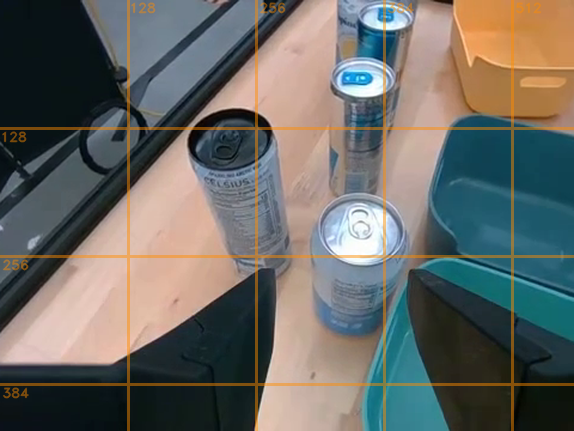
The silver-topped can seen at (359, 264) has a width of 61 mm.
